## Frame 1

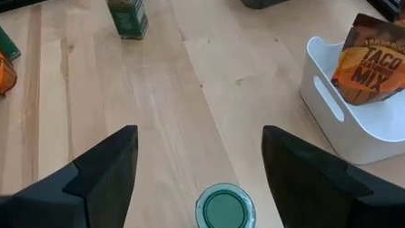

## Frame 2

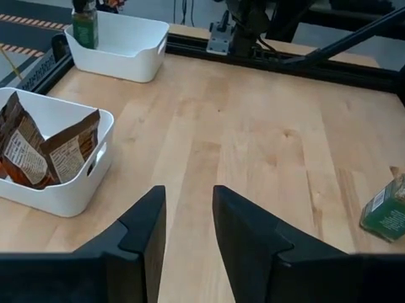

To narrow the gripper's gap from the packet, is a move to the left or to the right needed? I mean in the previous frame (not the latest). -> right
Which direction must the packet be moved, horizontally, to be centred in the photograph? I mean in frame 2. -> right
